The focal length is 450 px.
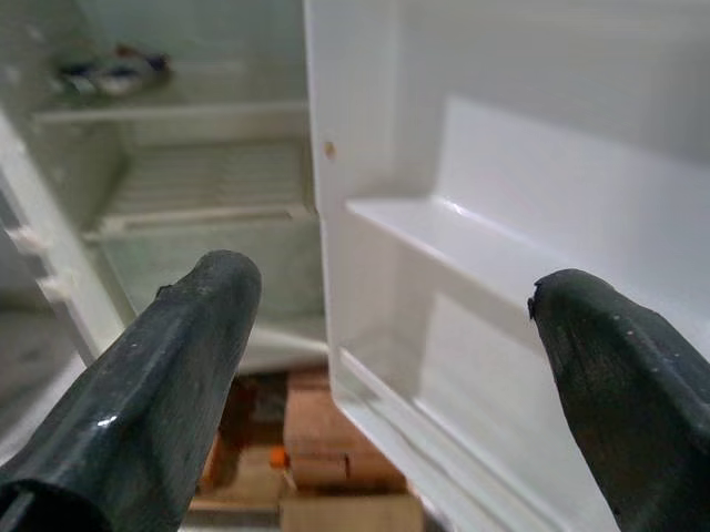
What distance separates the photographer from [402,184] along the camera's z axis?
421 mm

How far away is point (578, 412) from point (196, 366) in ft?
0.23

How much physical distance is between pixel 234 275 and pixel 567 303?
66 millimetres

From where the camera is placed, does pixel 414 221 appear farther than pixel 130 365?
Yes

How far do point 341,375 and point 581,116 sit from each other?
1.357 feet

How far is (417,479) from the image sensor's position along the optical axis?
522mm

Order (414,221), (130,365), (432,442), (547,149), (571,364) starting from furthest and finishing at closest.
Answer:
(432,442), (414,221), (547,149), (571,364), (130,365)

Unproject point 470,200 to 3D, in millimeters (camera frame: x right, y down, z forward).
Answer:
(103, -52, 386)

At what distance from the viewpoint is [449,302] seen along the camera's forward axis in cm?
45.3

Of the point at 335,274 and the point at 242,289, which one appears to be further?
the point at 335,274

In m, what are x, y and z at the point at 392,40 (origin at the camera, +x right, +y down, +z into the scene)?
(0.032, -0.177, 0.357)

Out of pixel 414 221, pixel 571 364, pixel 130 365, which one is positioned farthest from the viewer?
pixel 414 221

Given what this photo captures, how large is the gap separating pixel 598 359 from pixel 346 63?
0.34 m

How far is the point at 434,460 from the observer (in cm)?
51.9

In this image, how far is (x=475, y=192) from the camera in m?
0.38

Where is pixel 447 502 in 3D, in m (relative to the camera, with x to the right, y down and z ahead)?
(0.106, 0.270, 0.494)

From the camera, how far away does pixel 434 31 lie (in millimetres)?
340

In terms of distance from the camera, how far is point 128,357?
6.2 centimetres

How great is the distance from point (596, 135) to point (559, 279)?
0.790ft

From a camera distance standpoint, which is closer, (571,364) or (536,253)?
(571,364)

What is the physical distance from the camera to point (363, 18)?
13.41 inches

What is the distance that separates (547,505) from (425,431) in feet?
0.49

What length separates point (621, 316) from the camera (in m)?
0.07
